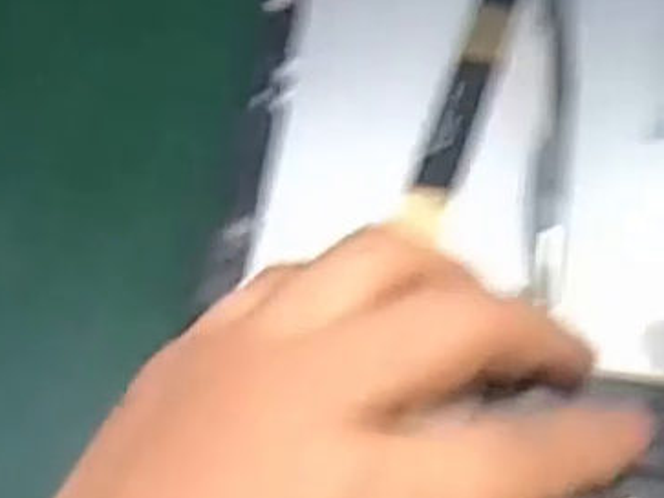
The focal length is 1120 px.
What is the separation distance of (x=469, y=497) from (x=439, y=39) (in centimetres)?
15.3

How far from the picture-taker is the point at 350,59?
0.32 metres

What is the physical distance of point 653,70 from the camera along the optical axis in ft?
1.05

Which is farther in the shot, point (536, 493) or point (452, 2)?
point (452, 2)

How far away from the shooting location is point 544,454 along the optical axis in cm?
22.8

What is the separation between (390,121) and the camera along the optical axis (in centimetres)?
31.1

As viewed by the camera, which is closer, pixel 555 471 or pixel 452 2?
pixel 555 471

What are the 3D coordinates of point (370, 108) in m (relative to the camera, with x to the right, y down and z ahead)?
(0.011, -0.039, 0.314)

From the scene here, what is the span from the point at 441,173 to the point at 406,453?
0.376 ft

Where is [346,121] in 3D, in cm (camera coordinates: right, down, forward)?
(0.4, -3.5, 31.1)

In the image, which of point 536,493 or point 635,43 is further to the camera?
point 635,43

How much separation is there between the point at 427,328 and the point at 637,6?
14.6cm

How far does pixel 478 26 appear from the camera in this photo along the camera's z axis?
0.32m

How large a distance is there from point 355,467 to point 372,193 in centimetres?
11.2

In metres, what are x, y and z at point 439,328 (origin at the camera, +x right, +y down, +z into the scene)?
(0.023, 0.017, 0.236)

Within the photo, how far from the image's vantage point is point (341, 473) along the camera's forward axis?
20.5cm

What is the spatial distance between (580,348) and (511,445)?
48mm

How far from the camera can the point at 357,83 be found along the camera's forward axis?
317 mm

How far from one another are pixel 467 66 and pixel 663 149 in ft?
0.20

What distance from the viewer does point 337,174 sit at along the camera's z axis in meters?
0.30

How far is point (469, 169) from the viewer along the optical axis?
0.31 metres
